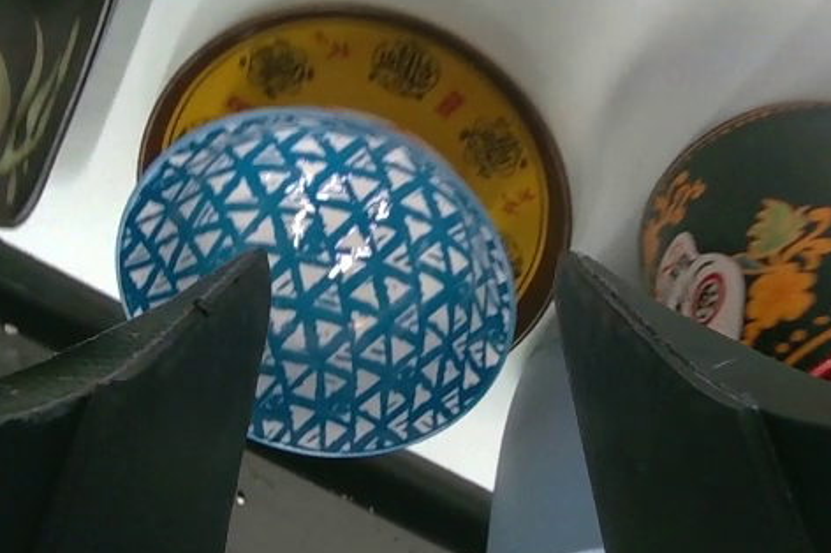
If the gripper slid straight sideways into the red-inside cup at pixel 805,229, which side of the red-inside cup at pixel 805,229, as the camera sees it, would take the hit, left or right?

left

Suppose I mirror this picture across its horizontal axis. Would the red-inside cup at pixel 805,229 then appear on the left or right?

right

